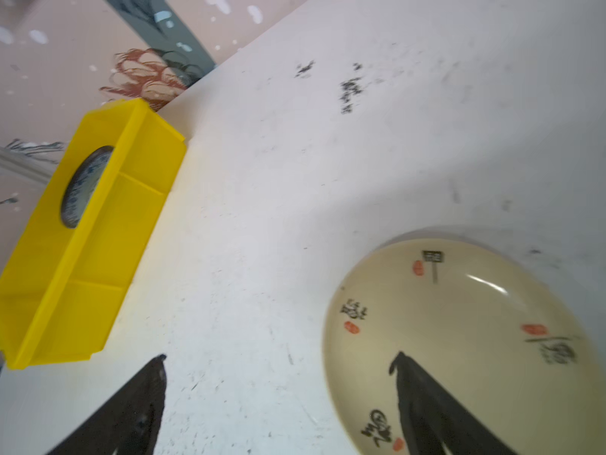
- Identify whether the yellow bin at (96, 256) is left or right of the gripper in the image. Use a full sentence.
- To center on the yellow bin at (96, 256), the arm must translate left.
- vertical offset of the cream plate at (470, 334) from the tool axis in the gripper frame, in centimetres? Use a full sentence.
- The up/down move of the end effector in its own frame that lines it up with the cream plate at (470, 334) is 5 cm down.
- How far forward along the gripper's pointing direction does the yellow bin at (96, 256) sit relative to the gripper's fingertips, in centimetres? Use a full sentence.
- To be level with the yellow bin at (96, 256), the gripper must still advance 23 cm.
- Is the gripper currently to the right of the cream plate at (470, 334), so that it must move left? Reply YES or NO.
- NO
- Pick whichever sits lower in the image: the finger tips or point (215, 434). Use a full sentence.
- In the image, point (215, 434) appears lower than the finger tips.
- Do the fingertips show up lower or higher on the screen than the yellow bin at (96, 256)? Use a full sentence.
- In the frame, the fingertips appear lower than the yellow bin at (96, 256).
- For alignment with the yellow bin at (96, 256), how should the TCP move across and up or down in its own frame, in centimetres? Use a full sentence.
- The in-plane displacement from the gripper axis to the yellow bin at (96, 256) amounts to 26 cm left and 11 cm down.
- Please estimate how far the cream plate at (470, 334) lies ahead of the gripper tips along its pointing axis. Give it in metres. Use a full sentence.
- In the gripper's forward direction, the gap from the tips to the cream plate at (470, 334) measures 0.06 m.
